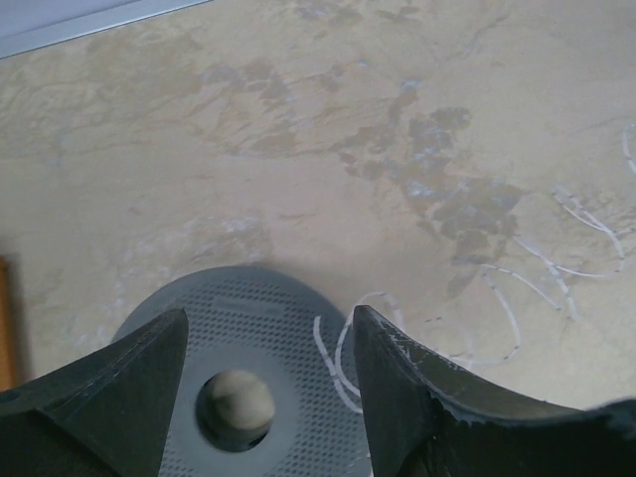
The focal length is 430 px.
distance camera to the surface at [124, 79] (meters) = 0.399
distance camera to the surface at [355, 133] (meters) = 0.394
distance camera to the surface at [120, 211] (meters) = 0.376
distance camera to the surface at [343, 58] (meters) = 0.407
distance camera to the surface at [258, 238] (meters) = 0.374
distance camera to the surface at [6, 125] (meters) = 0.388
